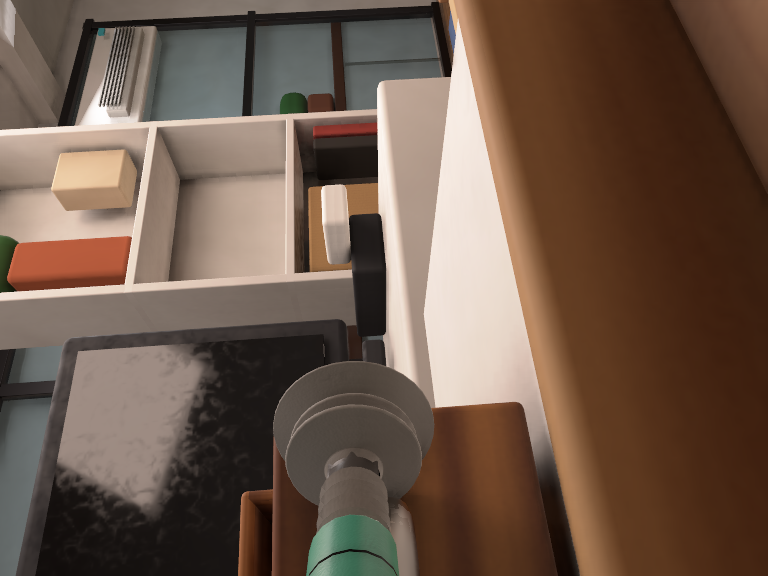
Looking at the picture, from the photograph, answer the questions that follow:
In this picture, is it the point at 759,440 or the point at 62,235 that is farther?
the point at 62,235

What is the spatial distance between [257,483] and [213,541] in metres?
0.12

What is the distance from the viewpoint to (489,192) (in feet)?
0.87

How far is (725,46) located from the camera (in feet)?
0.28

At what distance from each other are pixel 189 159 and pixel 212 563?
60.94 inches

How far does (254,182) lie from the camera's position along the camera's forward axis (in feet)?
7.62

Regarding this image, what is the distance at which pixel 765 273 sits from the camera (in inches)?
2.94

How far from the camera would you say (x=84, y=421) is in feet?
3.99

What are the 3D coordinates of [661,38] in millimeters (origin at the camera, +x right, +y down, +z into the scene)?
(43, -39, 97)

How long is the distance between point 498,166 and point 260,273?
2078 mm

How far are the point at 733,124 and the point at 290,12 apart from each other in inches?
201.58

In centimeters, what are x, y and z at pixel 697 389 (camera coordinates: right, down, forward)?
(3.4, 1.1, 6.7)

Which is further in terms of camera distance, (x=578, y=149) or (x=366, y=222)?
(x=366, y=222)

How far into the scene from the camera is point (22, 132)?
82.08 inches

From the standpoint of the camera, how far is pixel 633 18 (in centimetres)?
9.9

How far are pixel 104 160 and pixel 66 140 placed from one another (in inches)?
5.61

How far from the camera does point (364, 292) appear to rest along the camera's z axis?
1.32 meters

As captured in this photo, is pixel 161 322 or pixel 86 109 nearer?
pixel 161 322

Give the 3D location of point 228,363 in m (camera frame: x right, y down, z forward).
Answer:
(-0.320, 0.155, 1.279)

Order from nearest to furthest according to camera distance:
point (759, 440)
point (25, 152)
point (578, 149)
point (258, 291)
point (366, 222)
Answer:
point (759, 440) < point (578, 149) < point (366, 222) < point (258, 291) < point (25, 152)

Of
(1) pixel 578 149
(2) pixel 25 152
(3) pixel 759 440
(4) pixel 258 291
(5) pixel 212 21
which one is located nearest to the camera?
(3) pixel 759 440

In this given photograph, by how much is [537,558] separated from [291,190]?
185.4 centimetres

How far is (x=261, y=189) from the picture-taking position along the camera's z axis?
2.31 m
